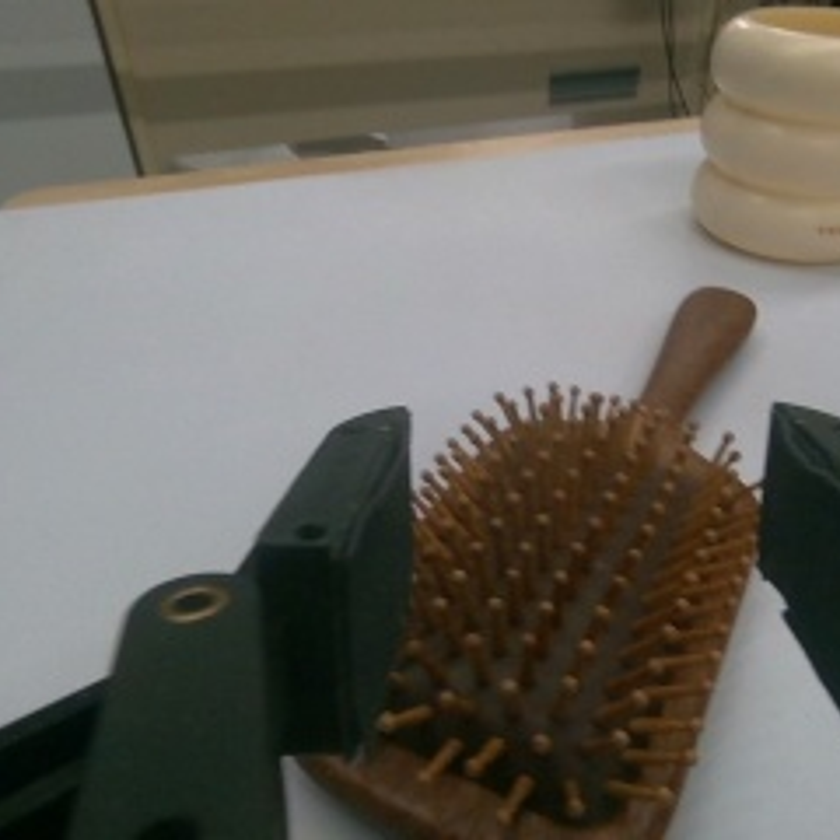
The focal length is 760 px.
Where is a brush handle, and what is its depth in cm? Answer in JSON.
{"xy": [715, 320], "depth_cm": 28.2}
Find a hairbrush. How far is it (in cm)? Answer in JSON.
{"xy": [586, 526], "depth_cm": 16.5}
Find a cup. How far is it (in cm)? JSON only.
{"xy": [827, 71], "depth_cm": 30.7}
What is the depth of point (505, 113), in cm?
155.4
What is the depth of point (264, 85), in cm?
134.2
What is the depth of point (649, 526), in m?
0.17
